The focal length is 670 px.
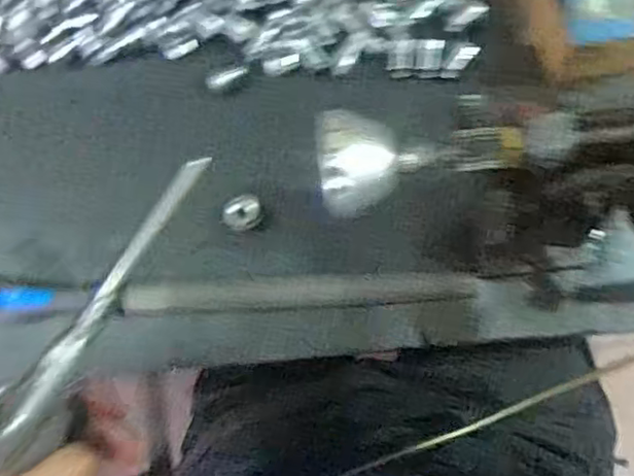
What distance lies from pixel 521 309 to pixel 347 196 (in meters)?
0.22

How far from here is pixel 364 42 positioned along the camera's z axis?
50.3 cm

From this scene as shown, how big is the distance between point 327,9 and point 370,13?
3.3 centimetres

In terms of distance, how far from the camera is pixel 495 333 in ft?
1.56

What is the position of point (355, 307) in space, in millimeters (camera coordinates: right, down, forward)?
(29, 51, 484)

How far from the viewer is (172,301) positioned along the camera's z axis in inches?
18.42

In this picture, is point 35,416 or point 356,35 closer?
point 35,416

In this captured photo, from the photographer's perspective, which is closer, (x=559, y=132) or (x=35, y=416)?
(x=35, y=416)

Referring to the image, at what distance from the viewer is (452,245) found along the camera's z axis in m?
0.47

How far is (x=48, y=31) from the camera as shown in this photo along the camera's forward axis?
519mm

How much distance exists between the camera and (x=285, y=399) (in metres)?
0.58

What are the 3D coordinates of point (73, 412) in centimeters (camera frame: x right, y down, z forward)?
(-10.8, 7.8, 30.1)

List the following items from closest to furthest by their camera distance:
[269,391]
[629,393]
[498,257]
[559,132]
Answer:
[559,132], [498,257], [269,391], [629,393]

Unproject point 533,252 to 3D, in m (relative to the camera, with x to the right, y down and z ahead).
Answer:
(0.154, 0.011, 0.468)

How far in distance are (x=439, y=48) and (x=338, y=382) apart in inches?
11.82

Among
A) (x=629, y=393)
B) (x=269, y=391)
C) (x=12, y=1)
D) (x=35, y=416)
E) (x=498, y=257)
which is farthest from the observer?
(x=629, y=393)

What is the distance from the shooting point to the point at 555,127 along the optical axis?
1.054 feet

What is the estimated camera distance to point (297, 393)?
1.931 feet

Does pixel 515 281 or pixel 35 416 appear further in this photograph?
pixel 515 281

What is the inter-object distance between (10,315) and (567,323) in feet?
1.30

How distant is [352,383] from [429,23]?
12.40 inches

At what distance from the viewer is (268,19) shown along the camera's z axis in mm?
512

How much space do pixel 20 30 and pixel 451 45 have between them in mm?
316
